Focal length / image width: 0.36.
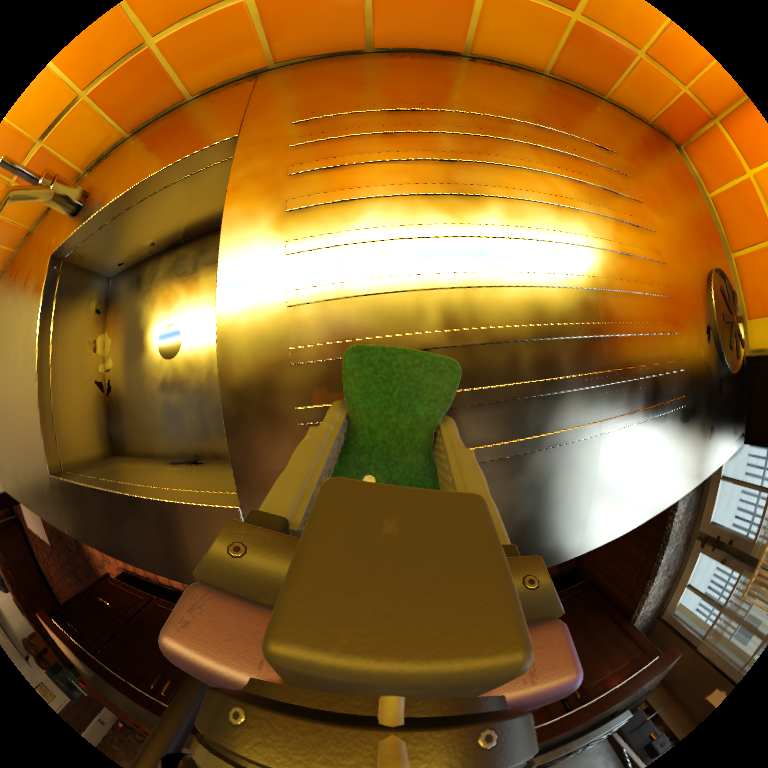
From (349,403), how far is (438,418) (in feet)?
0.160

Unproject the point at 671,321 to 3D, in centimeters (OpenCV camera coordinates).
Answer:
(30.6, -6.7, 17.9)

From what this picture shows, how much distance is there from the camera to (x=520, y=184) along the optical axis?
7.00 inches

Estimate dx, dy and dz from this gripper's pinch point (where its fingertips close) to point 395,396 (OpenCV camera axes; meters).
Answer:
(0.001, -0.016, -0.020)

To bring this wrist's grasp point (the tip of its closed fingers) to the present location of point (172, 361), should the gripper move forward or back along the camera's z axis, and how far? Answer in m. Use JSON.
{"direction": "forward", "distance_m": 0.172}

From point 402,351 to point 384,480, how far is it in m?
0.071

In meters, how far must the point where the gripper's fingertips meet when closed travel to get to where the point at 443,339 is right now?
0.062

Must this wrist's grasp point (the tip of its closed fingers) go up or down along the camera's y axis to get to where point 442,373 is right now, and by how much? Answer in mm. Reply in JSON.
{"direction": "up", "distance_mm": 28}

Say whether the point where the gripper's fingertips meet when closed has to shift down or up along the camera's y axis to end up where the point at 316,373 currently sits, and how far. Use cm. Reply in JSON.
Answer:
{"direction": "up", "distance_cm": 2.9}

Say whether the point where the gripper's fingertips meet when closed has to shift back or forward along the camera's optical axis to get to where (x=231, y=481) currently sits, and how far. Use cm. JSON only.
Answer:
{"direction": "forward", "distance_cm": 7.3}

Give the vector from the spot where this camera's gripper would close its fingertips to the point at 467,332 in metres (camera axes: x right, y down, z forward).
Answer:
(0.050, -0.056, 0.010)

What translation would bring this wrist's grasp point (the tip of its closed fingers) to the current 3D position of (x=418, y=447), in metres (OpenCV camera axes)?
(0.014, 0.012, -0.019)

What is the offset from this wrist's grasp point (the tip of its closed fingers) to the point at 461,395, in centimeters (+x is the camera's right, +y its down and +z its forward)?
(4.6, -1.5, 1.0)

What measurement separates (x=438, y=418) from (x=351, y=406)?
0.047 metres

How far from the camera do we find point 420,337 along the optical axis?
17.7 centimetres

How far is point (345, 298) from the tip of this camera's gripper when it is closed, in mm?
85

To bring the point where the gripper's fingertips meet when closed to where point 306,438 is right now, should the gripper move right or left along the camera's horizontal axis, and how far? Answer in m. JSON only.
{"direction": "left", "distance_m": 0.039}

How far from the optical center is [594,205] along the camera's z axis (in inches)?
6.93

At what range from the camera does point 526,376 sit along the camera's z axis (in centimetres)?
18.0

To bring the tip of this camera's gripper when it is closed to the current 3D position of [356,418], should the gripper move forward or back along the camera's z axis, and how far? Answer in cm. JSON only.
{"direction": "back", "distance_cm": 1.9}
